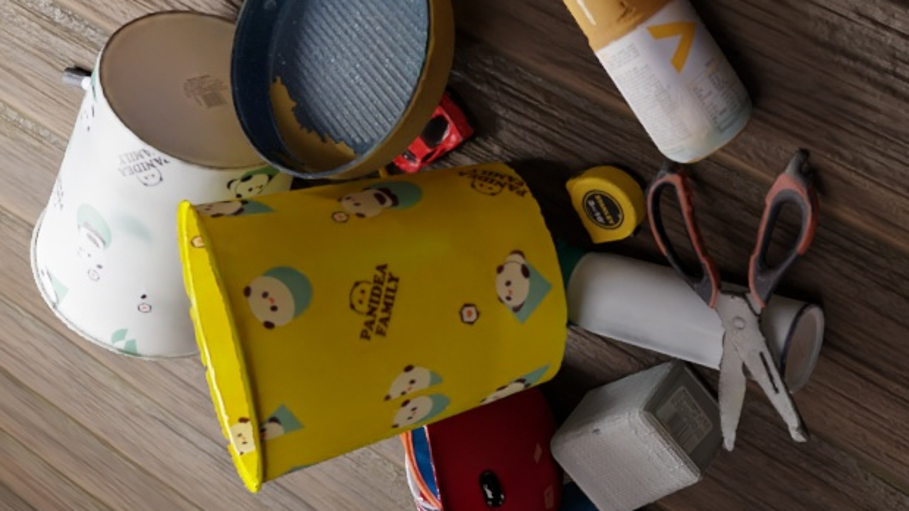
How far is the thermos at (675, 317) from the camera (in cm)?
103.2
